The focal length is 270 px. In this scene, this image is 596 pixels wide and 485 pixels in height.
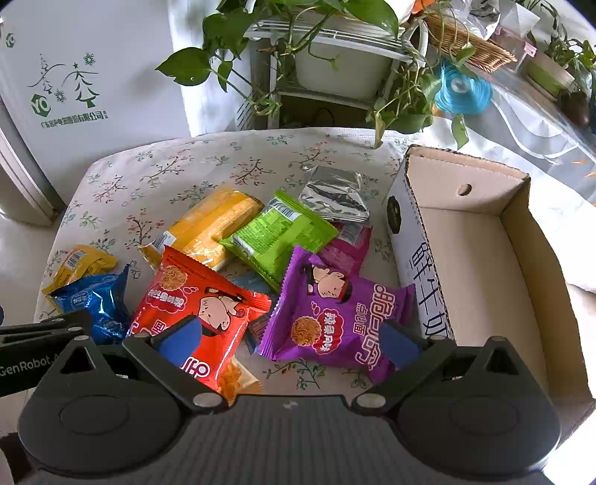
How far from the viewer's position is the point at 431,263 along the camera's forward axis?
0.185m

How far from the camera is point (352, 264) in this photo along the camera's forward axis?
0.244 meters

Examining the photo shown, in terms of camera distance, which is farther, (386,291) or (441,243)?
(441,243)

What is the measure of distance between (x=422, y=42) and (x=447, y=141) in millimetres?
198

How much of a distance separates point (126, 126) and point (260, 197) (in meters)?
0.263

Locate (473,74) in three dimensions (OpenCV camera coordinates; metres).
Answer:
(0.271, -0.266, 0.275)

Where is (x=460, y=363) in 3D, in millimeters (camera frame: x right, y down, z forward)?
(54, 34, 71)

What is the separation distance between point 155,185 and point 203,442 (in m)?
0.330

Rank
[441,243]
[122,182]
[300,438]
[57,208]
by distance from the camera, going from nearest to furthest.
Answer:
[300,438]
[441,243]
[122,182]
[57,208]

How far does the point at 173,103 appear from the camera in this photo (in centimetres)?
30.5

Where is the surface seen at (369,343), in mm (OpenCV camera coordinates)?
(55, 61, 180)

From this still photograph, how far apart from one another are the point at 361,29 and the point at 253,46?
0.286 m

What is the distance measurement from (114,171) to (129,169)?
0.087ft

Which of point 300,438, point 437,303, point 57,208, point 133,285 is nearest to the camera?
point 300,438

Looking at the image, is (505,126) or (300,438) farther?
(505,126)

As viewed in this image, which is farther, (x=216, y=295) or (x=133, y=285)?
(x=133, y=285)

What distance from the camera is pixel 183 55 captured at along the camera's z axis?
0.215 meters

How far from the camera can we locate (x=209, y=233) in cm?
22.2

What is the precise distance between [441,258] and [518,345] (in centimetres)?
13.5

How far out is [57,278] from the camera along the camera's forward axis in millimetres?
211

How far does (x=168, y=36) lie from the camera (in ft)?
0.716

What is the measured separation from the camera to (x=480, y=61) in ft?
0.979

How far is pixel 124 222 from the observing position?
0.903 ft
